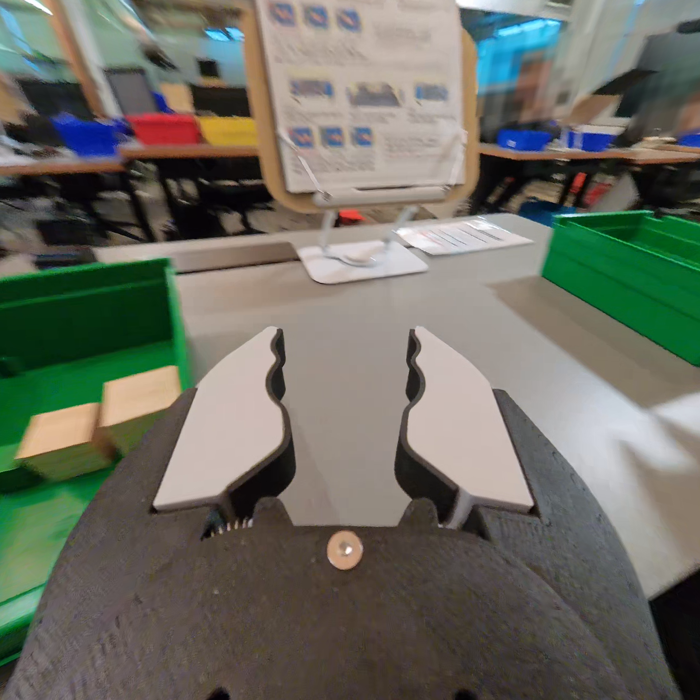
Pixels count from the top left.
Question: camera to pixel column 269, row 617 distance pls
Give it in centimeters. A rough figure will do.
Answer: ~4 centimeters.

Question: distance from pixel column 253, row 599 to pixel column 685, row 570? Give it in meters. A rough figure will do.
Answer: ~0.30 meters.

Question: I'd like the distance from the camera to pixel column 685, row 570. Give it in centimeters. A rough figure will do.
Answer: ~20 centimeters.

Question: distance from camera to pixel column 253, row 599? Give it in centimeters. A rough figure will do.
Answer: ~4 centimeters.

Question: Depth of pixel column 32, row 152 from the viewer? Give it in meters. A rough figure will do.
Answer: ~1.35 meters.

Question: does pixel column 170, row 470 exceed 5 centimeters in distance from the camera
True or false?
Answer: True.

